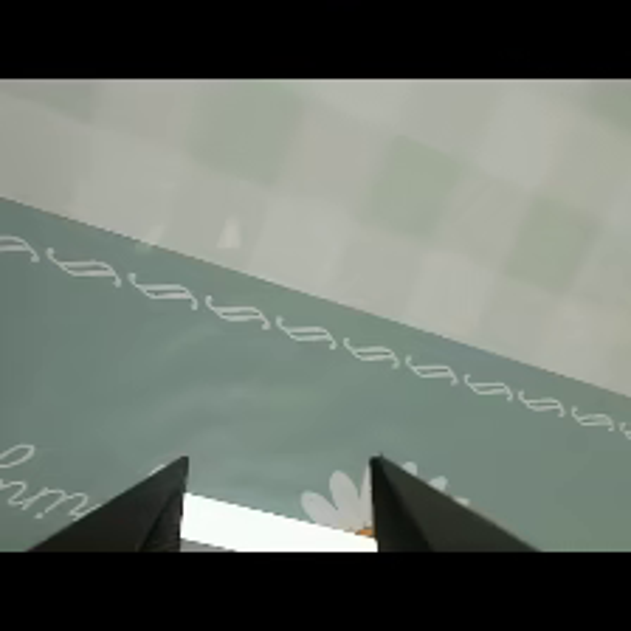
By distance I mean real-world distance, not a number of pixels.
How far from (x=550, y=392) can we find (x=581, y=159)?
0.408 feet

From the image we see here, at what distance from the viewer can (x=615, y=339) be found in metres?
0.35

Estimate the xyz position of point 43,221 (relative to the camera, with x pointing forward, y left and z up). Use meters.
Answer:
(0.274, 0.097, 0.055)

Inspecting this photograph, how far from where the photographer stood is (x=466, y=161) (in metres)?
0.30

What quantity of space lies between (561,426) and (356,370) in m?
0.13

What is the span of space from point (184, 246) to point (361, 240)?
83mm

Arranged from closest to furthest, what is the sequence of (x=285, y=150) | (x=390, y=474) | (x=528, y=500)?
1. (x=390, y=474)
2. (x=285, y=150)
3. (x=528, y=500)

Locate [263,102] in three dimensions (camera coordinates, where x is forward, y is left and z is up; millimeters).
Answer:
(272, 4, 105)

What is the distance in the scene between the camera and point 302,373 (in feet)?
1.07

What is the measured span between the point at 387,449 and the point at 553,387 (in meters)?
0.10

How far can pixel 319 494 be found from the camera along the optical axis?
35.5 centimetres

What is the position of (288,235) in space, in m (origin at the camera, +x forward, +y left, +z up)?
(0.296, -0.007, 0.053)

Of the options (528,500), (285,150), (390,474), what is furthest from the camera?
(528,500)

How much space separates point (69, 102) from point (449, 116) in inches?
6.41

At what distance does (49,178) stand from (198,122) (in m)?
0.07

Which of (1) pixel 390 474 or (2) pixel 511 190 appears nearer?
(1) pixel 390 474

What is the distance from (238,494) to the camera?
34.7 centimetres

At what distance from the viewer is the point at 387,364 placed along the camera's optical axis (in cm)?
33.2

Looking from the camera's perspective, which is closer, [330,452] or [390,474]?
[390,474]

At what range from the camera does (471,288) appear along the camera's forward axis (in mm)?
324

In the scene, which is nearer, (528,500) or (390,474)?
(390,474)

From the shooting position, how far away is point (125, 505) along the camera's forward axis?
0.509ft

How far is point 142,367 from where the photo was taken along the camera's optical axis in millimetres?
309
